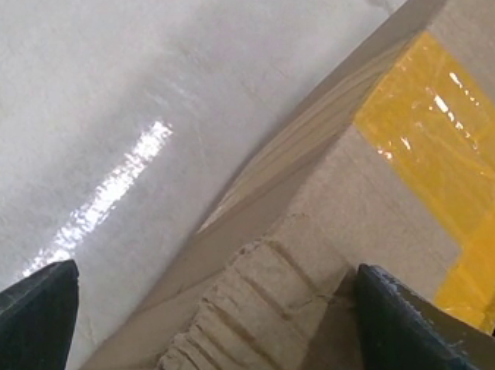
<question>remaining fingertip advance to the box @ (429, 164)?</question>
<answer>0.031m.</answer>
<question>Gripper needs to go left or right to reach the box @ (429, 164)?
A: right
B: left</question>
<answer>A: right</answer>
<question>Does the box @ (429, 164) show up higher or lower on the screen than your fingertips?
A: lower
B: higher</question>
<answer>B: higher</answer>
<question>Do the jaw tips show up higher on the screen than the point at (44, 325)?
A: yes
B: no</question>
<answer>A: yes</answer>
